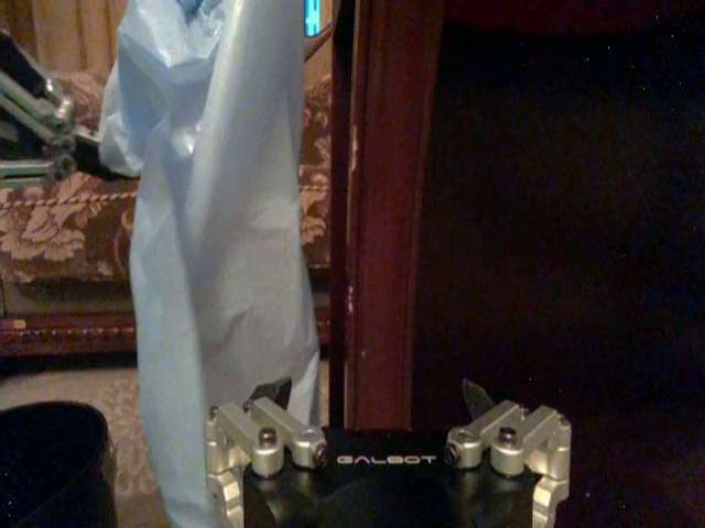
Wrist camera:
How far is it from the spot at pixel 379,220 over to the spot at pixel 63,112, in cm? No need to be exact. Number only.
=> 26
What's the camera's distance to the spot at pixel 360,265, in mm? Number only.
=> 349
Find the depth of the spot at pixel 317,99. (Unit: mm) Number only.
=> 1554
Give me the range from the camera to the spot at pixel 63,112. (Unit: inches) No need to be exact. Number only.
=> 11
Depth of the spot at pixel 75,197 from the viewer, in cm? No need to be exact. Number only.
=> 88
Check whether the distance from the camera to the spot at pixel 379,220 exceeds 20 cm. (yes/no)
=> Yes.
